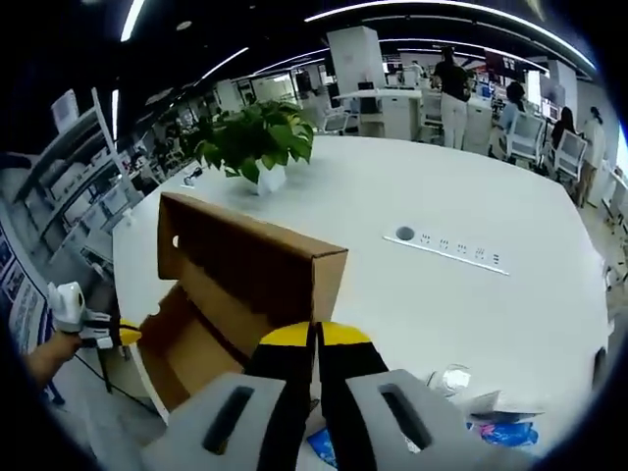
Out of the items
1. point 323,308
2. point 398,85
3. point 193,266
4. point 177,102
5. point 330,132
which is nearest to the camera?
point 323,308

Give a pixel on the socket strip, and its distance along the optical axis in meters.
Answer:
[446, 247], 0.351 meters

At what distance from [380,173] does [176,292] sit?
0.62 meters

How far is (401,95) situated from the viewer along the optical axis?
217.8cm

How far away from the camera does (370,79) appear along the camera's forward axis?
151.59 inches

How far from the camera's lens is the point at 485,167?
0.53 metres

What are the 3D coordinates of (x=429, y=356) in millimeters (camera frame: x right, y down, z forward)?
(162, 177, 221)

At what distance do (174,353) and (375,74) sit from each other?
5613 mm

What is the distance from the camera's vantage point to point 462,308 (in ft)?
0.84

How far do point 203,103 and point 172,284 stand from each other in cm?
634.4

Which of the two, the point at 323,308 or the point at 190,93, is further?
the point at 190,93

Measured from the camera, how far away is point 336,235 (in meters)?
0.44

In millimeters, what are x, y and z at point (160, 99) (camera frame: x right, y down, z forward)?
(-4407, -3780, 3701)

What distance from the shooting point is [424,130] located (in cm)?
239.7

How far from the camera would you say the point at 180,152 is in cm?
450.5

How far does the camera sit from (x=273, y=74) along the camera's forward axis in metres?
4.79

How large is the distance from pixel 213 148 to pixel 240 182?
0.28 metres

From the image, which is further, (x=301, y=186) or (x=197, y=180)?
(x=197, y=180)
